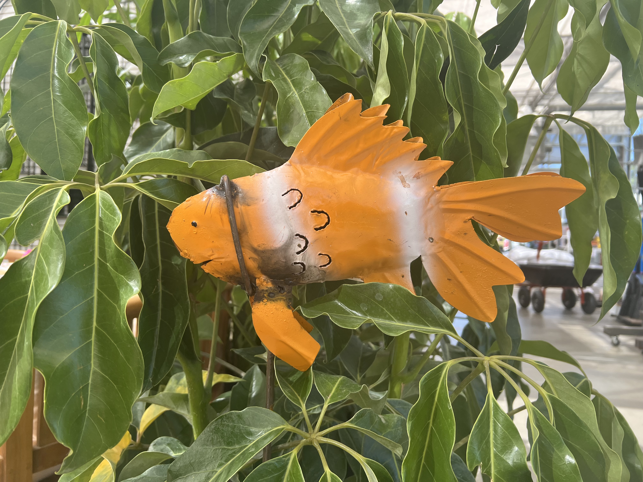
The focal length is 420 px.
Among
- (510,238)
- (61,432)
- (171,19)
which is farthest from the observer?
(171,19)

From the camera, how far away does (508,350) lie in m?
0.59

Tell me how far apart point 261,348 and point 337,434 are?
0.59 feet

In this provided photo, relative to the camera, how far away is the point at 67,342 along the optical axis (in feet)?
1.32

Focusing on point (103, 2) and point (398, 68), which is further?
point (103, 2)

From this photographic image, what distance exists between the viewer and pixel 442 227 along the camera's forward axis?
459mm

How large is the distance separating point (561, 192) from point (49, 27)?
1.92 feet

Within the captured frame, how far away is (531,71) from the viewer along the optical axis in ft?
2.37

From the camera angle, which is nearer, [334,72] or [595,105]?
[334,72]

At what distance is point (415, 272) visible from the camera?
0.59 m

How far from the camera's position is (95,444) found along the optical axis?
15.7 inches

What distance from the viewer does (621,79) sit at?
5.24 ft

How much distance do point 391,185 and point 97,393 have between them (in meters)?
0.36

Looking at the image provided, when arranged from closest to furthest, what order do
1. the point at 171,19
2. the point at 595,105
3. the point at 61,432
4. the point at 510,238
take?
1. the point at 61,432
2. the point at 510,238
3. the point at 171,19
4. the point at 595,105

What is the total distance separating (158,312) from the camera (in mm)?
548

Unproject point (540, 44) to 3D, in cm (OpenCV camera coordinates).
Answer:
(37, -33, 70)

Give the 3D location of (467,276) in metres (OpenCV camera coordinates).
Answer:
(0.16, 0.04, 0.46)

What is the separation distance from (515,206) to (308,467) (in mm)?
433

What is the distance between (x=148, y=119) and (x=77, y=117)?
1.10 feet

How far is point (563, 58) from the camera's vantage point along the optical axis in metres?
1.87

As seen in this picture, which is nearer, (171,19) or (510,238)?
(510,238)

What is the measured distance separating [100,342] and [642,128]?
1829 millimetres

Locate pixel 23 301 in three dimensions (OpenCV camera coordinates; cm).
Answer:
(-29, 6, 41)
